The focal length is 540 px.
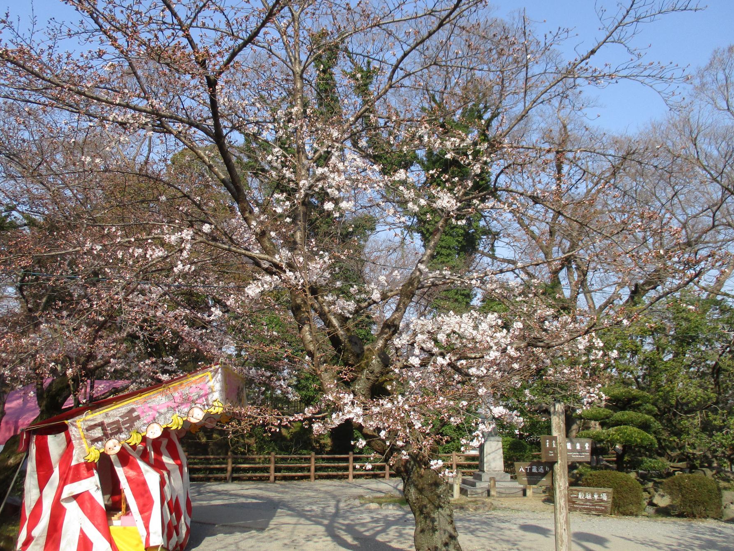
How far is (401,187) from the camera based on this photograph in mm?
6752

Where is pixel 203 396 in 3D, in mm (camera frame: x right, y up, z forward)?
(-2132, -1574, 7027)

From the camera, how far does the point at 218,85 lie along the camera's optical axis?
5170 mm

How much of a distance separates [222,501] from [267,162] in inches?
333

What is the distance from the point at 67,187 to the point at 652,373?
41.7 ft

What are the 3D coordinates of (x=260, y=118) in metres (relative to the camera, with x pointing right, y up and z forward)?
(-1.39, 2.06, 7.05)

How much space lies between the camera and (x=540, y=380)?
10.3 meters

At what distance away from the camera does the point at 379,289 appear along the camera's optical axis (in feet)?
24.6

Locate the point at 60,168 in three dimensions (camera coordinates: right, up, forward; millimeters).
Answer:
(-5328, 1863, 9295)

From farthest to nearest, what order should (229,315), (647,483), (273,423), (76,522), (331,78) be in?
(647,483) > (229,315) > (331,78) > (76,522) > (273,423)

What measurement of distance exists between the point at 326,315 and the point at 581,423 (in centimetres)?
1235

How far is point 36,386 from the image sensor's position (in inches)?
389

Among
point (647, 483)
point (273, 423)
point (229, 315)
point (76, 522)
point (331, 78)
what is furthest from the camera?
point (647, 483)

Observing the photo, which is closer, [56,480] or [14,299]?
[56,480]

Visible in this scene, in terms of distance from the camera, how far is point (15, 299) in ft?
37.5

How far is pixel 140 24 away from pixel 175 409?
14.8 feet

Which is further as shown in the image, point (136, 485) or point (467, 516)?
point (467, 516)

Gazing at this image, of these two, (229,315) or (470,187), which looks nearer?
(470,187)

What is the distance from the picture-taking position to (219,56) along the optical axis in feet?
16.3

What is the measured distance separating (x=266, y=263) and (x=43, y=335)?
5.77m

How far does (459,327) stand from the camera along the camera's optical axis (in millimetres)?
7491

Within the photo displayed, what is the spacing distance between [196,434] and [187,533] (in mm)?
10479

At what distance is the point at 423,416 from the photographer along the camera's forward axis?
5.40m
